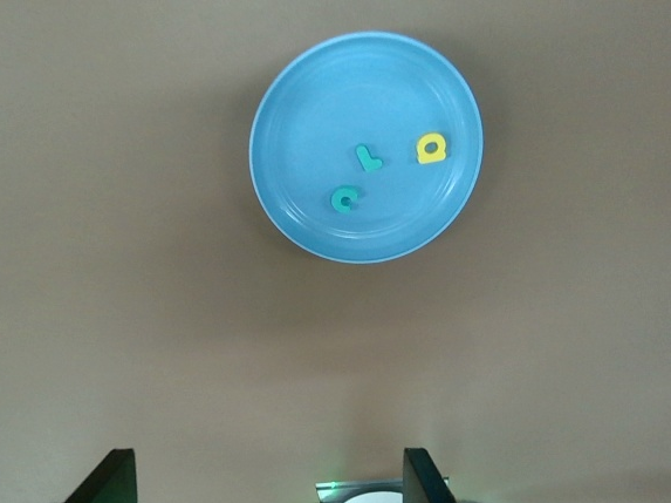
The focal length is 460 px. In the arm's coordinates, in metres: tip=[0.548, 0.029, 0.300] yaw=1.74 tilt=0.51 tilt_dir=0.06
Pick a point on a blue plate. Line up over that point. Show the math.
Blue plate: pixel (368, 137)
Spot straight below the gripper: (305, 172)
Offset right in the image ~ 0.055 m
Offset up in the image ~ 0.029 m
Image right, in the arm's axes = (cos(yaw), sin(yaw)) = (cos(1.74), sin(1.74)) = (-0.168, 0.986)
Image up, in the arm's axes = (-sin(yaw), cos(yaw)) = (-0.986, -0.168)
Move = offset right * image right + offset up * image up = 0.055 * (-0.168, 0.986) + 0.029 * (-0.986, -0.168) = (-0.038, 0.049) m
Goal = tip + move = (0.548, 0.029) + (-0.038, 0.049) = (0.510, 0.078) m
Distance to move = sqrt((-0.038)**2 + 0.049**2) = 0.062 m
Lined up before moving (within 0.02 m)? 0.062 >= 0.02, so no
